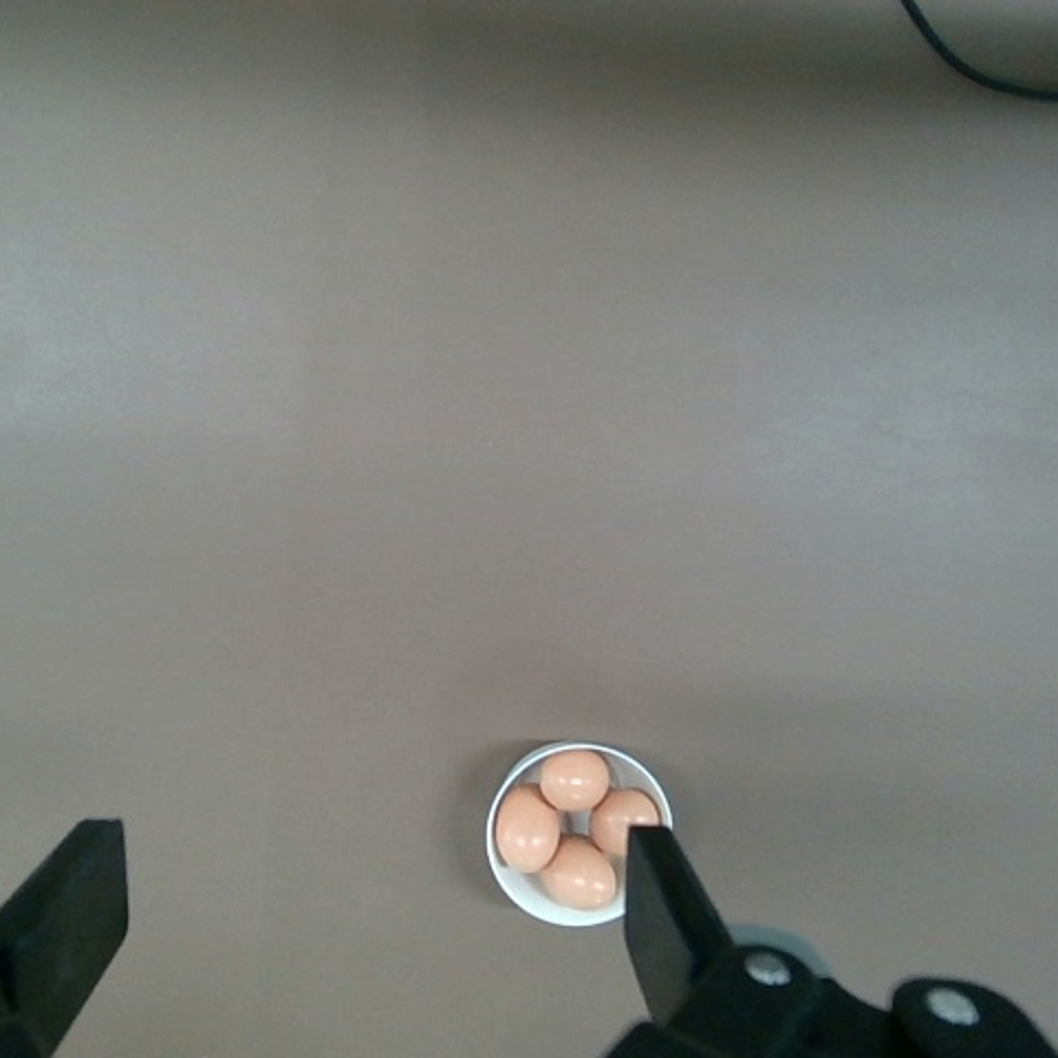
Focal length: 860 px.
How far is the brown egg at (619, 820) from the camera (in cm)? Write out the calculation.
Actual size ≈ 4.4 cm
Opposite edges: (596, 843), (646, 796)
Apparent size = √((646 − 596)² + (843 − 796)²) = 69 px
Distance from the camera = focal length × actual size / apparent size = 860 × 4.4 / 69 = 54.8 cm
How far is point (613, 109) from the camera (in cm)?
55.0
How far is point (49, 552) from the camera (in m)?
0.562
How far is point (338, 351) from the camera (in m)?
0.557
